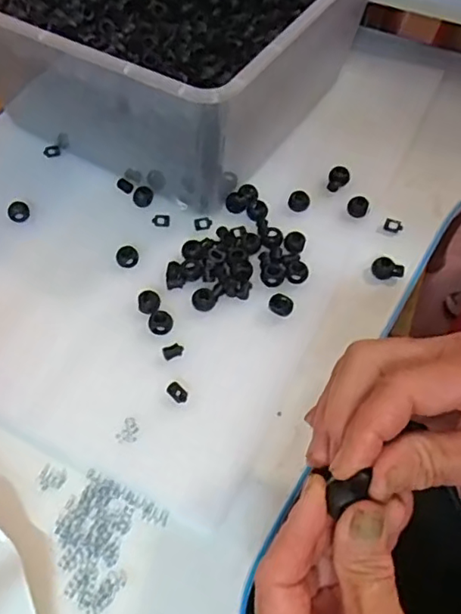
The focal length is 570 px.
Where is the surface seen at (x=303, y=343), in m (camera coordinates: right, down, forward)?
(0.052, 0.027, 0.418)

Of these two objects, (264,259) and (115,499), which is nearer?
(115,499)

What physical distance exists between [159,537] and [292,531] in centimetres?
12.9

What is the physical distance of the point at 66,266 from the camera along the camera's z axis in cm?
45.5

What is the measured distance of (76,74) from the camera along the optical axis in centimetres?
40.6

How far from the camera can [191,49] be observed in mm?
497

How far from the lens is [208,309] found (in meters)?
0.426

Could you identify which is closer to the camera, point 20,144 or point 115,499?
point 115,499

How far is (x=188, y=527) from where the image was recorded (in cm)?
34.4

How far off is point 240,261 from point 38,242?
172mm

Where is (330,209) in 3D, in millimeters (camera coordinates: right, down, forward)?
(83, -82, 484)

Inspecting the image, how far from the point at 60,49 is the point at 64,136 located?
5.56 inches

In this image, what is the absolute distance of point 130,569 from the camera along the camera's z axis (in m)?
0.333

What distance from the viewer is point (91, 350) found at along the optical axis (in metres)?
0.409

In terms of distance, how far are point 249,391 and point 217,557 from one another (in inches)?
4.36

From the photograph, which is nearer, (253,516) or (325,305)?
(253,516)

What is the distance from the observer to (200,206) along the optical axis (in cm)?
47.9

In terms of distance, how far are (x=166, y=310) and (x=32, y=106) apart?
0.773ft

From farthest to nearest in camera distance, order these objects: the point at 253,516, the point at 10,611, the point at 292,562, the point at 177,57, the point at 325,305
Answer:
the point at 177,57 → the point at 325,305 → the point at 253,516 → the point at 10,611 → the point at 292,562

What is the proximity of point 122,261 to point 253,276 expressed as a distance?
106 millimetres

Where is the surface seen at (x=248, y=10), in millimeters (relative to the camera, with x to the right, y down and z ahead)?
(17, -286, 548)

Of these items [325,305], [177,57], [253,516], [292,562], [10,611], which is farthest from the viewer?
[177,57]

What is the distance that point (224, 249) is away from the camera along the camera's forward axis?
1.479 ft
